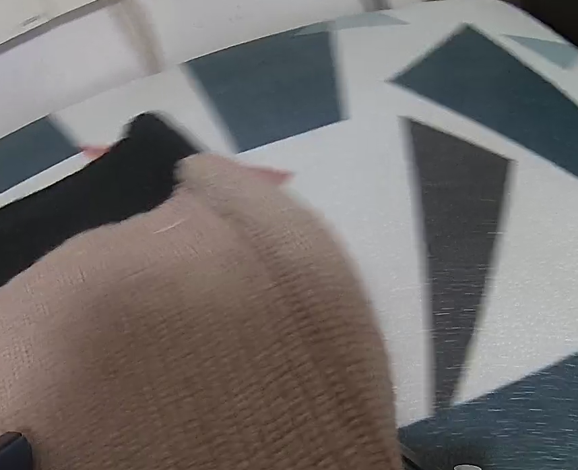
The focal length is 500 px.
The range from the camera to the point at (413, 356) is 17.8 centimetres.
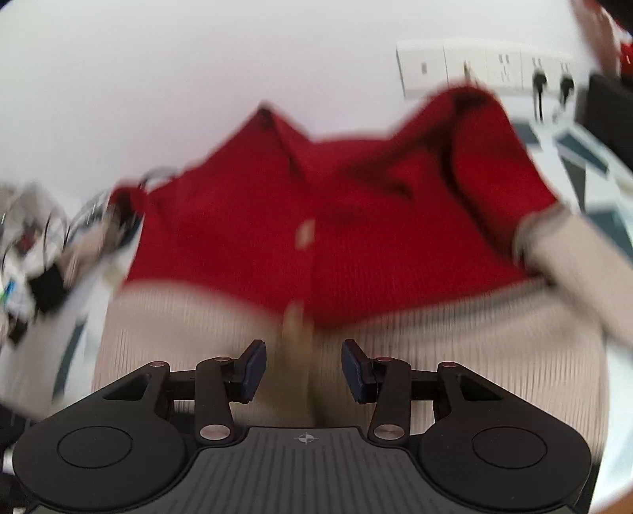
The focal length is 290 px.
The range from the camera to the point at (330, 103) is 49.0 centimetres.
